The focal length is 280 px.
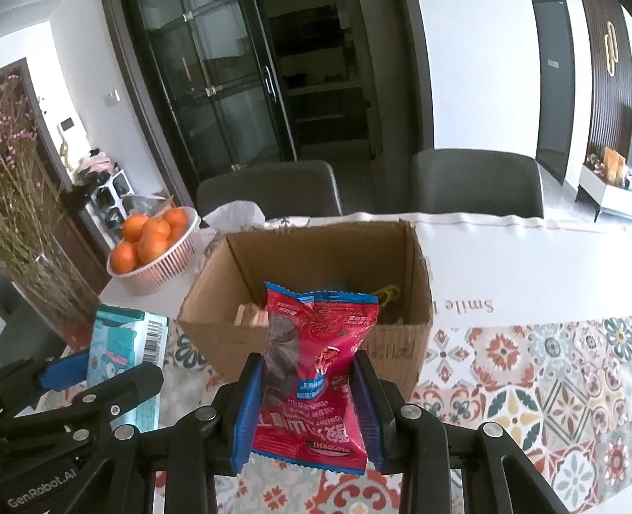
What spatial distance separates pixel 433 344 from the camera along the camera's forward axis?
1.125ft

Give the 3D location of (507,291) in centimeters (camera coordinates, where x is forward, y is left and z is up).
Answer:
(38.1, -31.5, -4.8)

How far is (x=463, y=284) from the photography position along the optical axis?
414 millimetres

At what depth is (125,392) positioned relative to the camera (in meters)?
0.095

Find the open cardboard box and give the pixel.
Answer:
(416, 264)

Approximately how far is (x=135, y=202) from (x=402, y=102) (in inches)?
67.76

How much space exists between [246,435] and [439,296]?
1.294 ft

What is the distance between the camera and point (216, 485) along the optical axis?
0.774 ft

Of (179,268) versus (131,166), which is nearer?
(179,268)

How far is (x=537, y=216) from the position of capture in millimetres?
555

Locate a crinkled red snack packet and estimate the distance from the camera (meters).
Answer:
(313, 383), 0.096 meters

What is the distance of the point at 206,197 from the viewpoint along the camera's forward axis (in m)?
0.689

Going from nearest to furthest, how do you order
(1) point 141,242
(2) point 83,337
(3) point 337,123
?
(2) point 83,337 < (1) point 141,242 < (3) point 337,123

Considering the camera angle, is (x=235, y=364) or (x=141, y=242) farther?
(x=141, y=242)

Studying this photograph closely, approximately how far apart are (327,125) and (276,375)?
10.938 ft

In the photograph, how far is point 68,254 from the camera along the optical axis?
4.689ft

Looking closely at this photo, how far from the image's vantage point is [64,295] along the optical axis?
33.5 centimetres

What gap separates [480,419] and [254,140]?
1604mm

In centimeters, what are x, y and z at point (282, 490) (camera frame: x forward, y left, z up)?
(22.8, 3.4, -25.5)
